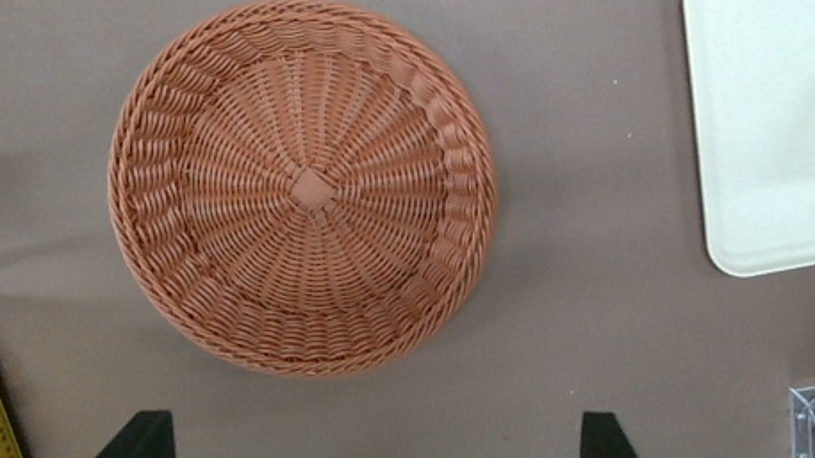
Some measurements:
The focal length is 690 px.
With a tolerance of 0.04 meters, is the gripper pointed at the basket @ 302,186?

Nope

